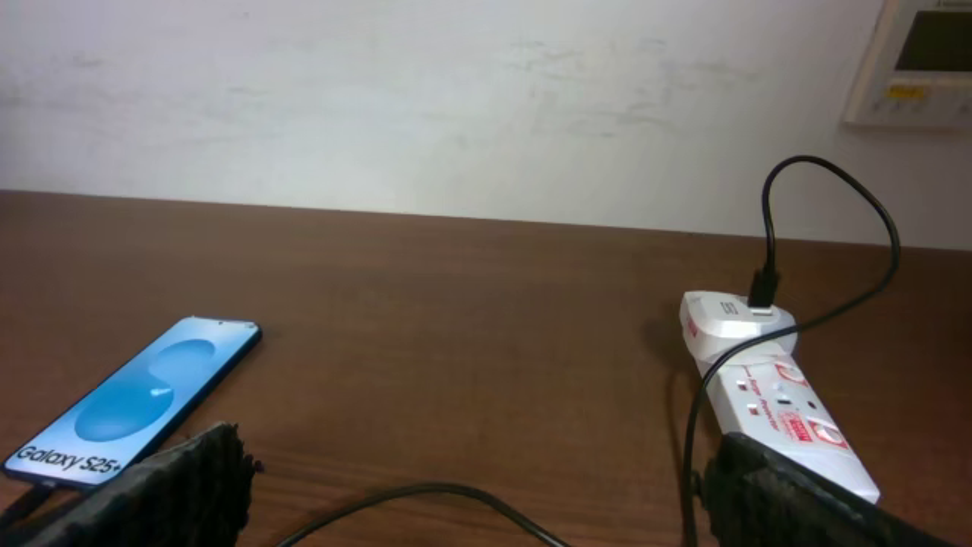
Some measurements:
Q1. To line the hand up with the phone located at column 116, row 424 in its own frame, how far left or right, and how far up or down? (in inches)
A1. In the end effector's frame, pointing the fingers straight at the phone located at column 116, row 424 calls for a shift of 9.2 inches to the left and 5.7 inches down.

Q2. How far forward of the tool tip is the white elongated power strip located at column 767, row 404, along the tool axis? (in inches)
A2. Approximately 6.9 inches.

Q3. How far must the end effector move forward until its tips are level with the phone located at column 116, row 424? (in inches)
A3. 6.6 inches from the fingertips.

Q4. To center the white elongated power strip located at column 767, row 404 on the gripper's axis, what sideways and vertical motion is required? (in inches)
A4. You'd move 7.1 inches to the right and 5.3 inches down.

